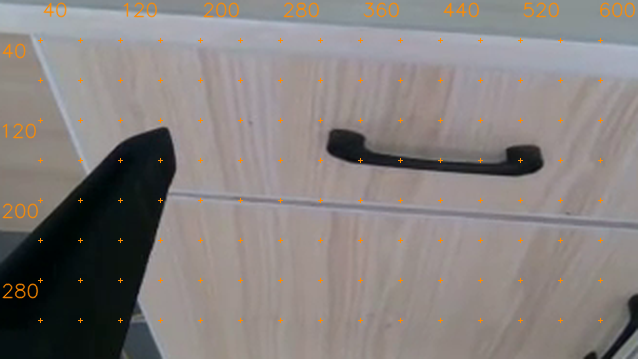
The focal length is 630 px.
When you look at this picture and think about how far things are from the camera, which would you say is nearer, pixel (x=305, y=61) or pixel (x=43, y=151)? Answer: Pixel (x=305, y=61)
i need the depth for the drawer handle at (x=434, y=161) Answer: Approximately 15.1 inches
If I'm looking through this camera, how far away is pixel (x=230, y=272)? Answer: Approximately 21.0 inches
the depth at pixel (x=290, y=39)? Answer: Approximately 13.4 inches
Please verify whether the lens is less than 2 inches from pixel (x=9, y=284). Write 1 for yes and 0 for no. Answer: 0
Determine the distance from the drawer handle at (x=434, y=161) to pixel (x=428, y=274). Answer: Approximately 6.2 inches
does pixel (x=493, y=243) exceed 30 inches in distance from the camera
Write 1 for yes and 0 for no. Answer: 0
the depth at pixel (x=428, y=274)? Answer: Approximately 20.1 inches
